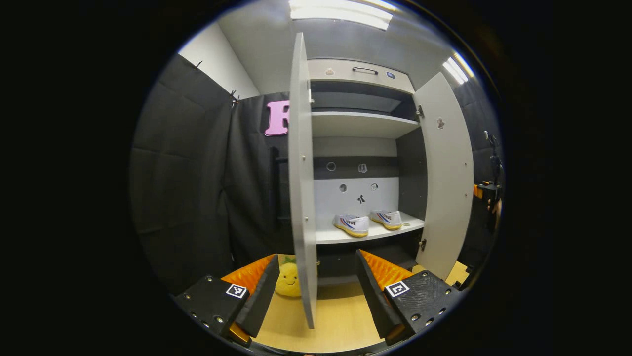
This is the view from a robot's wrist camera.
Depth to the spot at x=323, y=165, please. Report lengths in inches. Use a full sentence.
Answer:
The depth of the spot at x=323, y=165 is 27.7 inches.
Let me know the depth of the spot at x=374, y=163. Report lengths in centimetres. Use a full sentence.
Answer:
The spot at x=374, y=163 has a depth from the camera of 72.9 centimetres.
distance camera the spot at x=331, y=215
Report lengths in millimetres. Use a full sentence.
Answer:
The camera is separated from the spot at x=331, y=215 by 731 millimetres.
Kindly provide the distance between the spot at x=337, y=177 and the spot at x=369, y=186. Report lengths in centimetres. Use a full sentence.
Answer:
The real-world distance between the spot at x=337, y=177 and the spot at x=369, y=186 is approximately 17.1 centimetres.
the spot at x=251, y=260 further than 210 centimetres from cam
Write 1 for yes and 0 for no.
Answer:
0
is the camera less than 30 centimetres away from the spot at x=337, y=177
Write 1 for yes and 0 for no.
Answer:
0
